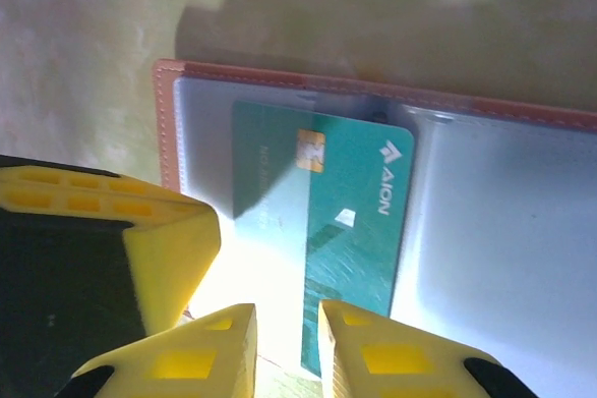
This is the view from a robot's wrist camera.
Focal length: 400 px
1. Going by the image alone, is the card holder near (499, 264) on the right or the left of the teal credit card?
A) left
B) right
B
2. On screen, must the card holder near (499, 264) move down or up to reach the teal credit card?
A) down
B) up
B
